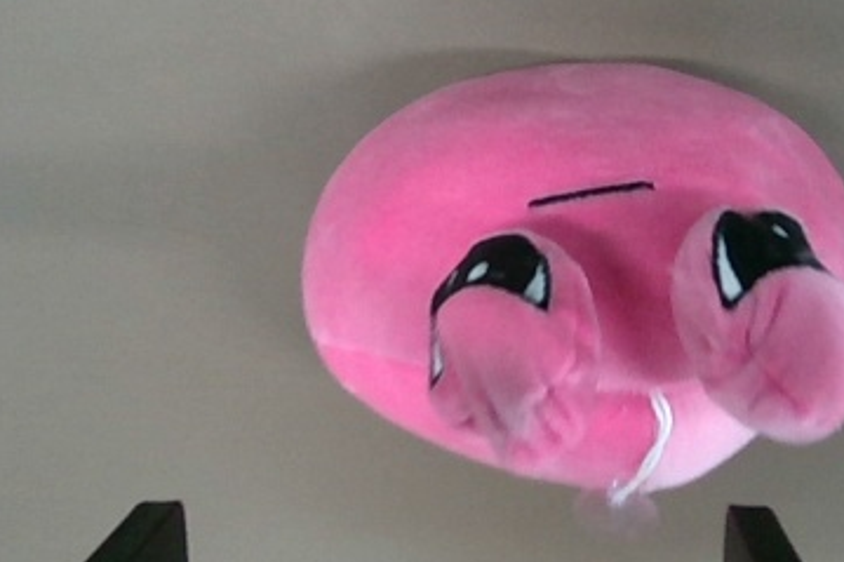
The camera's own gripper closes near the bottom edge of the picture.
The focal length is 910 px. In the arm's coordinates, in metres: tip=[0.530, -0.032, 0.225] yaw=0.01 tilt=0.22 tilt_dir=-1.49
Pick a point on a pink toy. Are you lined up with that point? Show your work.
Pink toy: pixel (556, 269)
Where the gripper would land: (464, 415)
Error right in the picture ≈ 0.023 m
Error up in the picture ≈ 0.028 m
Picture right, in the arm's axes = (cos(yaw), sin(yaw)) = (cos(0.01), sin(0.01)) = (1.000, 0.010)
Picture up, in the arm's axes = (-sin(yaw), cos(yaw)) = (-0.010, 1.000)
Move = error right · picture right + error up · picture up = 0.023 · (1.000, 0.010) + 0.028 · (-0.010, 1.000) = (0.023, 0.028) m
New position = tip + move = (0.530, -0.032) + (0.023, 0.028) = (0.553, -0.004) m
Distance to move = √(0.023² + 0.028²) = 0.036 m
Lined up (within 0.02 m)? 0.036 ≥ 0.02, so no
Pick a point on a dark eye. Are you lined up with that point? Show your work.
Dark eye: pixel (758, 245)
Where the gripper would land: (464, 415)
Error right in the picture ≈ 0.070 m
Error up in the picture ≈ 0.035 m
Picture right, in the arm's axes = (cos(yaw), sin(yaw)) = (cos(0.01), sin(0.01)) = (1.000, 0.010)
Picture up, in the arm's axes = (-sin(yaw), cos(yaw)) = (-0.010, 1.000)
Move = error right · picture right + error up · picture up = 0.070 · (1.000, 0.010) + 0.035 · (-0.010, 1.000) = (0.070, 0.036) m
New position = tip + move = (0.530, -0.032) + (0.070, 0.036) = (0.600, 0.004) m
Distance to move = √(0.070² + 0.036²) = 0.079 m
Lined up (within 0.02 m)? 0.079 ≥ 0.02, so no
